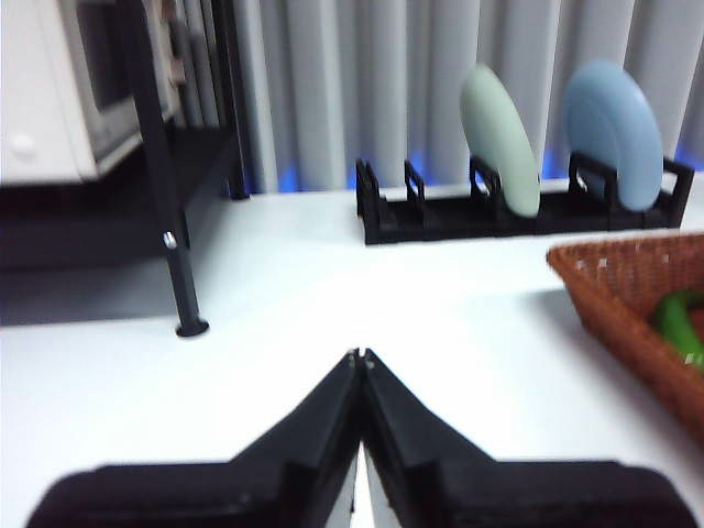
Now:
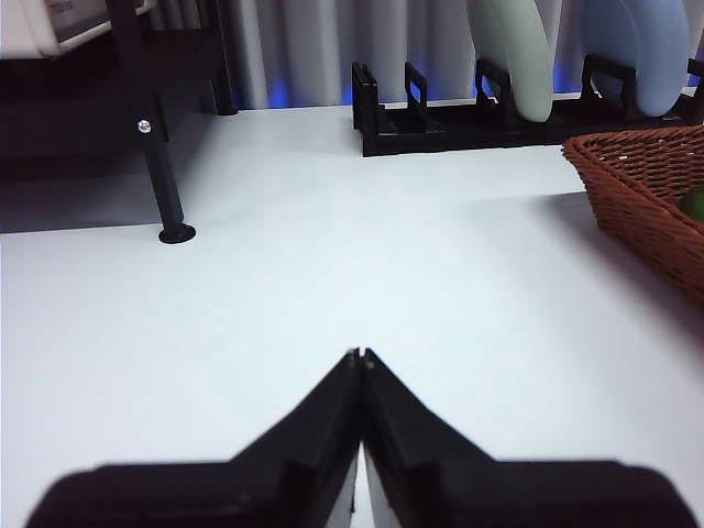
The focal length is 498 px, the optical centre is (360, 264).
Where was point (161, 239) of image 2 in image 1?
[177, 334]
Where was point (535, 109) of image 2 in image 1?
[524, 205]
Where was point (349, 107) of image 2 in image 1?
[353, 192]
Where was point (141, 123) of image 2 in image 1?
[167, 237]
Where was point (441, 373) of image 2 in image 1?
hidden
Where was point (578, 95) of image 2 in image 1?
[566, 186]
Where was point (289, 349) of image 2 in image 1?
hidden
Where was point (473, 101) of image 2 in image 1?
[468, 192]
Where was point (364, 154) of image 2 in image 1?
[366, 242]
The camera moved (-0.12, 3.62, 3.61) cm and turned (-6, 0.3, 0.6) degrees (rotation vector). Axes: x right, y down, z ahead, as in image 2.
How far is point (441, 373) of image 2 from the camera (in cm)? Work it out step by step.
Same point in image 1: hidden, so can't triangulate
Depth ≈ 27.8 cm
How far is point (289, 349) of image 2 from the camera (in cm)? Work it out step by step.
Same point in image 1: hidden, so can't triangulate
Depth ≈ 29.6 cm
